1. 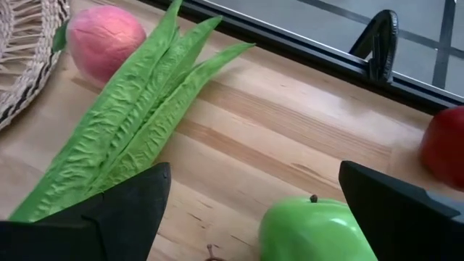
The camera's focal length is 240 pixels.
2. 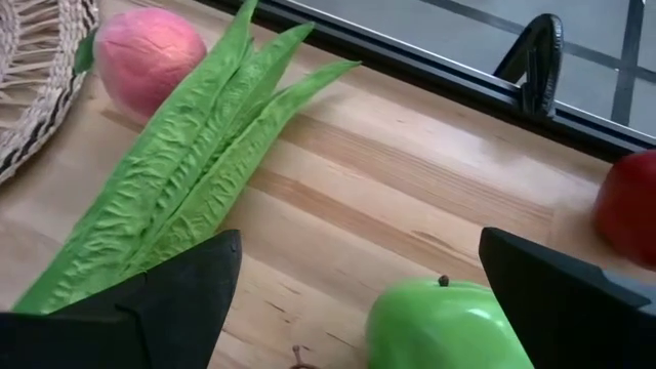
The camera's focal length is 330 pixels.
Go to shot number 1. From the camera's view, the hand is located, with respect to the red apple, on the left.
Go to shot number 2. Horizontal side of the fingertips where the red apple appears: right
